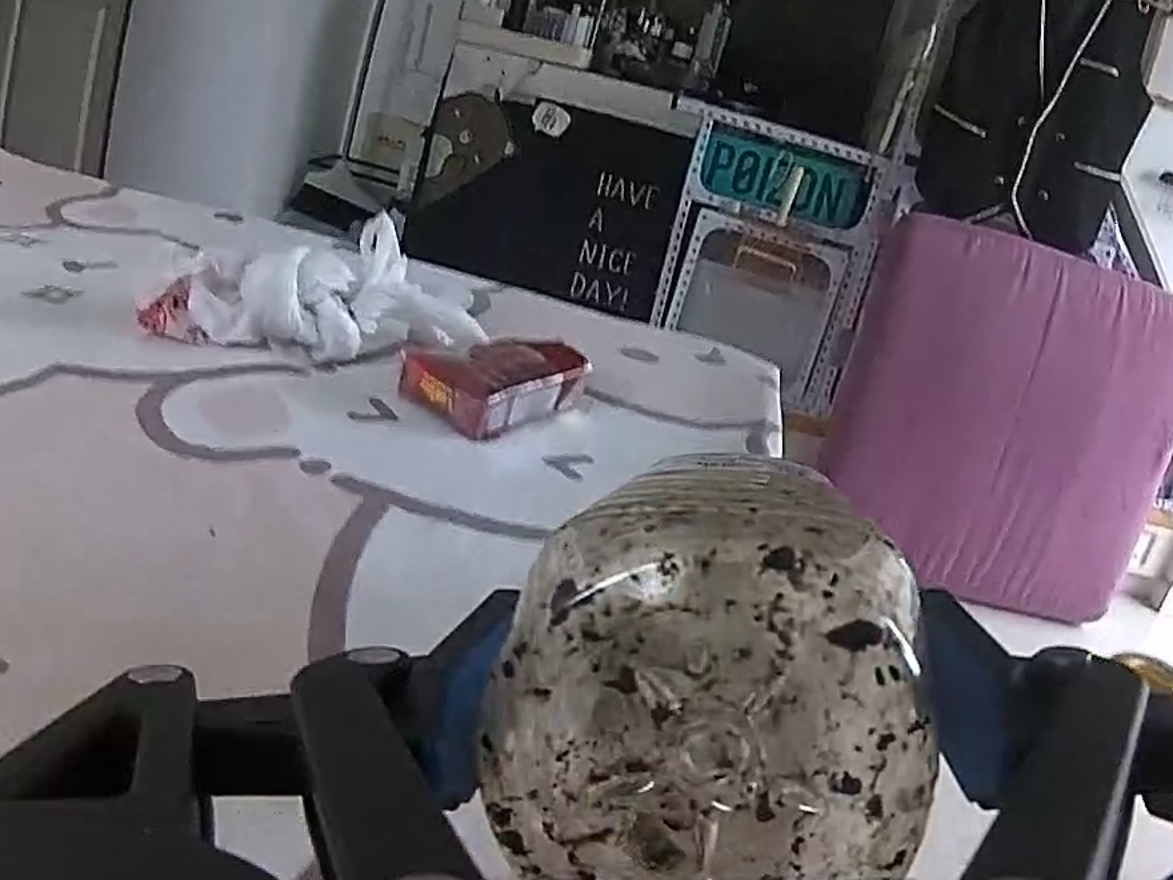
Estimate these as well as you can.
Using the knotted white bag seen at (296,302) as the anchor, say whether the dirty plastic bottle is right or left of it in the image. right
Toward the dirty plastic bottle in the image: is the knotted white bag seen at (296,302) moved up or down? down
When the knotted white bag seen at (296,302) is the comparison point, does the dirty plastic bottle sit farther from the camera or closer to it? closer
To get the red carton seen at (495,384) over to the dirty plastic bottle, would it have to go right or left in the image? right
